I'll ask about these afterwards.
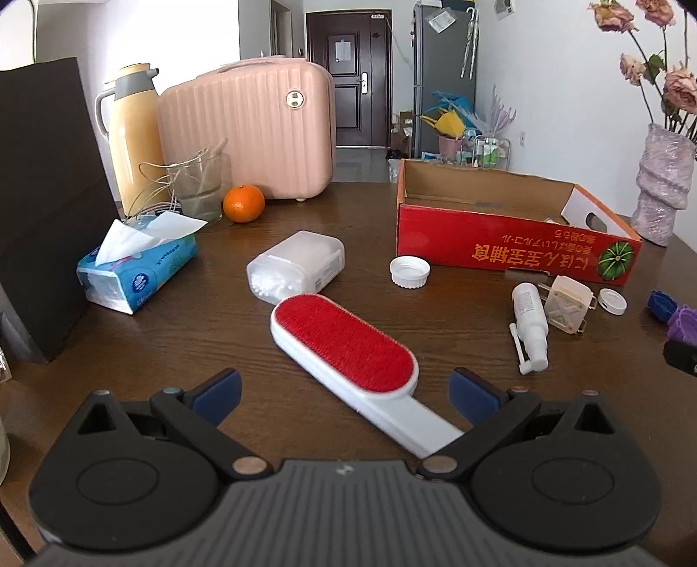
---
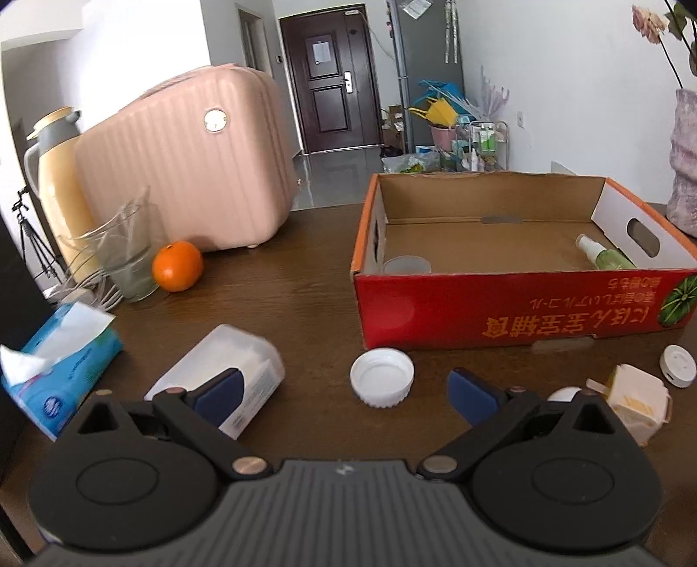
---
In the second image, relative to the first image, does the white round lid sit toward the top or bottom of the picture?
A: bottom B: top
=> A
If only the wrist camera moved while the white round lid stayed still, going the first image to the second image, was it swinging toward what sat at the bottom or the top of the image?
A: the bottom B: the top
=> B
